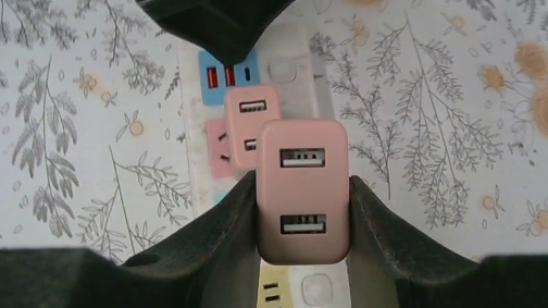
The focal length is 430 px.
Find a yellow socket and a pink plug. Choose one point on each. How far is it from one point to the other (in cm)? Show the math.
Yellow socket: at (272, 294), depth ≈ 22.5 cm
Pink plug: at (301, 155), depth ≈ 11.6 cm
Difference across the image ≈ 8.2 cm
Depth difference = 22.5 − 11.6 = 10.9 cm
Total distance = √(difference across the image² + depth difference²) = √(8.2² + 10.9²) = 13.6 cm
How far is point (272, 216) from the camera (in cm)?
11.5
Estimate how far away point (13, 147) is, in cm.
25.1
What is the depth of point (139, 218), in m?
0.25
